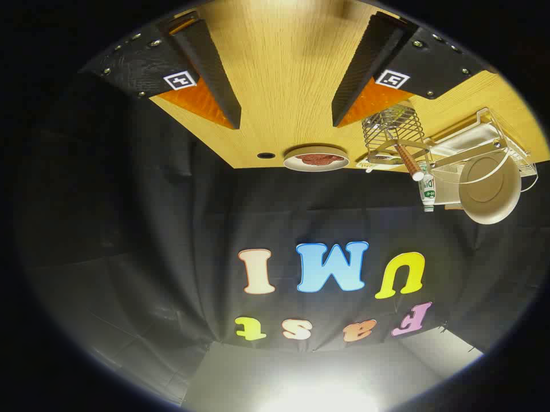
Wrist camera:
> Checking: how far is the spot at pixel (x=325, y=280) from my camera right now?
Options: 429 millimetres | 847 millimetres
847 millimetres
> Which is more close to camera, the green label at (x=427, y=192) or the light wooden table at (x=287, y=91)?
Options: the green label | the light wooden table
the light wooden table
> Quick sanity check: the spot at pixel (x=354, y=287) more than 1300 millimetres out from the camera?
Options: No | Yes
No
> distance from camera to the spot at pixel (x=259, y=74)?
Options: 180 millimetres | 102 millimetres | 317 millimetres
180 millimetres
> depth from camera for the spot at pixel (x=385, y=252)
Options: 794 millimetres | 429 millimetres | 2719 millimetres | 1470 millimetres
794 millimetres
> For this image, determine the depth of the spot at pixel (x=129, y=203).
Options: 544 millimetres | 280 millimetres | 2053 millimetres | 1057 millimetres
544 millimetres
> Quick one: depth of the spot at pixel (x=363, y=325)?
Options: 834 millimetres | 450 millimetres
834 millimetres
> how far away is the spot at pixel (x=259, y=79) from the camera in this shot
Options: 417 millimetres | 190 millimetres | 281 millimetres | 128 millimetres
190 millimetres
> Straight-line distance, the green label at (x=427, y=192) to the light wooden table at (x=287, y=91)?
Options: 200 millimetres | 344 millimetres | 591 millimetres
591 millimetres
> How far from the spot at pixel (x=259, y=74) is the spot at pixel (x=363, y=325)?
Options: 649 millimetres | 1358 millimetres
1358 millimetres
